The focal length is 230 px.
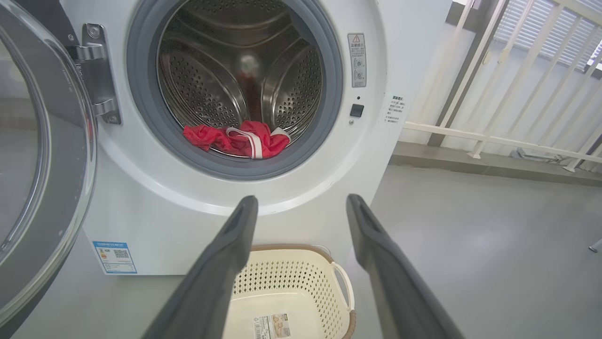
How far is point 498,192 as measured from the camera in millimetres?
1415

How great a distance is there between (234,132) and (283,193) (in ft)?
0.62

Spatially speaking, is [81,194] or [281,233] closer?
[81,194]

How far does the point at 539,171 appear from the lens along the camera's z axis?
1.69 meters

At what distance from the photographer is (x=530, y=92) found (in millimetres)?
1494

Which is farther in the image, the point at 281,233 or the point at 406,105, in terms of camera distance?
the point at 281,233

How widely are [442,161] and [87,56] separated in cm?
176.2

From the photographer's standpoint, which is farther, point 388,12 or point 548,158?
point 548,158

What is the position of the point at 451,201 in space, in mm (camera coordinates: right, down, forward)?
(801, 102, 1213)

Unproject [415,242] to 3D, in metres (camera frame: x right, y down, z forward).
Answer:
(0.444, 0.233, 0.890)

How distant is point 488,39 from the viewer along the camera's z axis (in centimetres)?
131.5

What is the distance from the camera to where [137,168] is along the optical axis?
41.5 cm

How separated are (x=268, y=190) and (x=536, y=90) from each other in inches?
80.43

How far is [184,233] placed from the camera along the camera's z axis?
1.627 feet

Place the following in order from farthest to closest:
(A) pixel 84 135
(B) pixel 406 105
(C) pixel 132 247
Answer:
(C) pixel 132 247
(B) pixel 406 105
(A) pixel 84 135

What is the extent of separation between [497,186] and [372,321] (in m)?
1.48

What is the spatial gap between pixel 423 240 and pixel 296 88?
0.75 metres

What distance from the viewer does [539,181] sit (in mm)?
1706

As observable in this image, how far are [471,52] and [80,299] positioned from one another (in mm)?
2106

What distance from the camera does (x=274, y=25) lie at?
2.031 ft

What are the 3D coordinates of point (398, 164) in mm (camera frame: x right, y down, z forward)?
(634, -119, 1503)

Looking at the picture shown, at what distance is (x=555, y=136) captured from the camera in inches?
68.22

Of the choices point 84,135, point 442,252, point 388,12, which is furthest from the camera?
point 442,252
